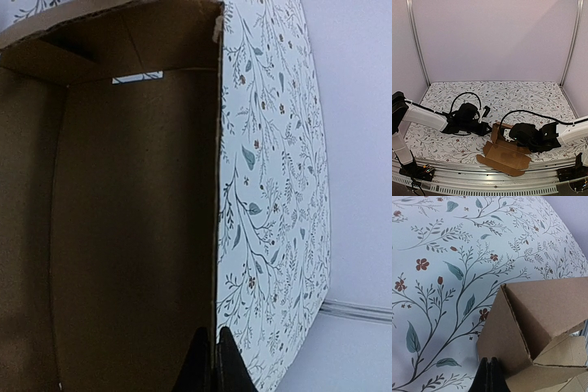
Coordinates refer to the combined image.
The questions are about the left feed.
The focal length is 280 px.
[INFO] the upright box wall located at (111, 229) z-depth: 15.9 cm.
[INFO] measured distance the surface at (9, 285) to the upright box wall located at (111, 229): 7.7 cm.
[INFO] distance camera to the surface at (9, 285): 13.9 cm.
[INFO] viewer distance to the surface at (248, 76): 30.4 cm.
